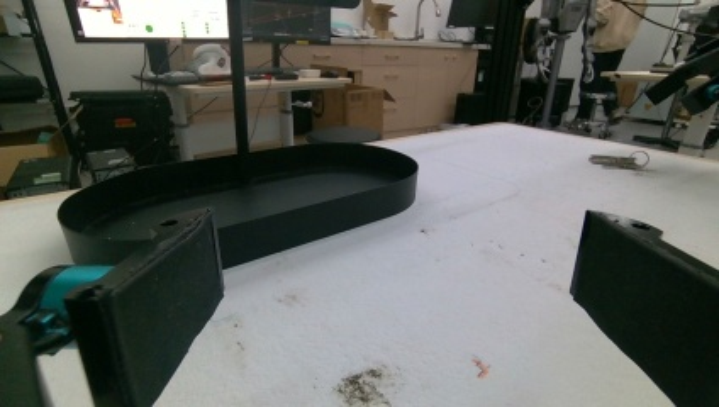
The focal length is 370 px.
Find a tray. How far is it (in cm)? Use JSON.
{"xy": [256, 194], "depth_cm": 36.7}
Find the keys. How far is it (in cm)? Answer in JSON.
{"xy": [619, 161], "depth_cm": 50.6}
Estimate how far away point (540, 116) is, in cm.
353.3
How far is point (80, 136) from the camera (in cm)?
222.9
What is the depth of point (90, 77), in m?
2.45
